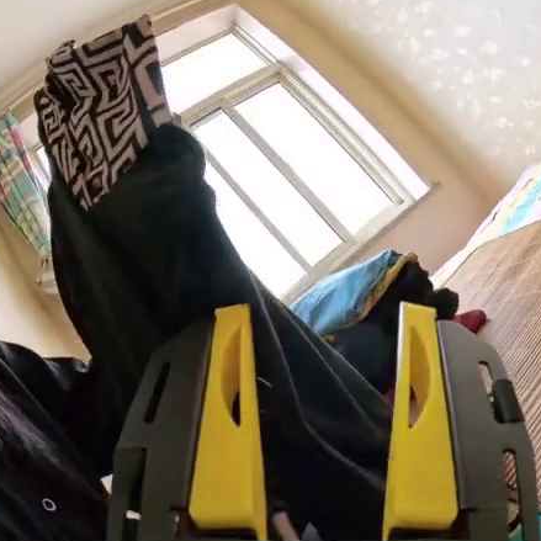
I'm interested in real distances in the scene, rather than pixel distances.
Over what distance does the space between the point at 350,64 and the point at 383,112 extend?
44.5 centimetres

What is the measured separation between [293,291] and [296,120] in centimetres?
124.5

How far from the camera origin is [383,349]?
70.7 centimetres

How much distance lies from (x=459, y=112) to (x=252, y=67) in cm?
155.0

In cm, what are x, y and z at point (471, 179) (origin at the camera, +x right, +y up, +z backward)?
(129.0, 63.5, -199.2)

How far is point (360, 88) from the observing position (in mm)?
2132

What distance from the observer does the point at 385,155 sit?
2.180 meters

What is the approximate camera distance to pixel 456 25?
140.2cm

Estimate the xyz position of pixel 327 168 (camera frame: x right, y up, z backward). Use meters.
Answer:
(0.368, 0.694, -2.274)

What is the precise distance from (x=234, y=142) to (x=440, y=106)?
1352mm

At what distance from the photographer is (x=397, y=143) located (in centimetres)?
206.1

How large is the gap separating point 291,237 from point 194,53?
1729 mm

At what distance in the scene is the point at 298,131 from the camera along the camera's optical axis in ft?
7.689

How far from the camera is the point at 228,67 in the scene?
2.447 m

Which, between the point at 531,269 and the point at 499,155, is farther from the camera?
the point at 499,155

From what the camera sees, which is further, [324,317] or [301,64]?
[301,64]

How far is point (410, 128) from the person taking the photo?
2.076 metres

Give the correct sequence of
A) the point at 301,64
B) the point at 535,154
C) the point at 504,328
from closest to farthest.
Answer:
the point at 504,328 < the point at 535,154 < the point at 301,64

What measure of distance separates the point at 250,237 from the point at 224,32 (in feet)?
5.893

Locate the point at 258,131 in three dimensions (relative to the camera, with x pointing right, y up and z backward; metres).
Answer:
(-0.102, 0.968, -2.336)

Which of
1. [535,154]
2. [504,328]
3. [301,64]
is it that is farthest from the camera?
[301,64]

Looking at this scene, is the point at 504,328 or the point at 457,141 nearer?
the point at 504,328

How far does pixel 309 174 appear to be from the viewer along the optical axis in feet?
7.415
